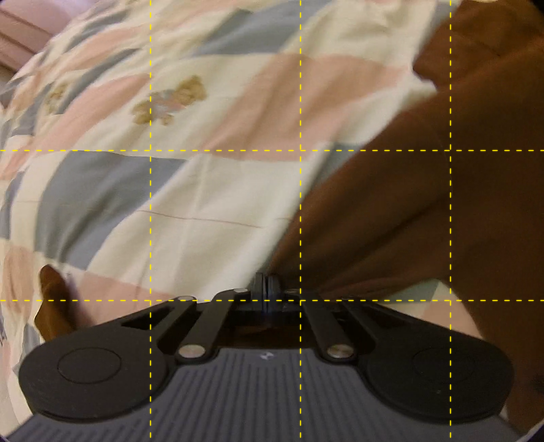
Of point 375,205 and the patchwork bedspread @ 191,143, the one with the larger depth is the patchwork bedspread @ 191,143.
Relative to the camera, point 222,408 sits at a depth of 1.6 inches.
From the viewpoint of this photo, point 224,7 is 10.2 inches away.
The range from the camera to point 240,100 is 8.4 inches.
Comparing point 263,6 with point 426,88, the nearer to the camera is point 426,88.
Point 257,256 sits 6.6 inches from the camera.
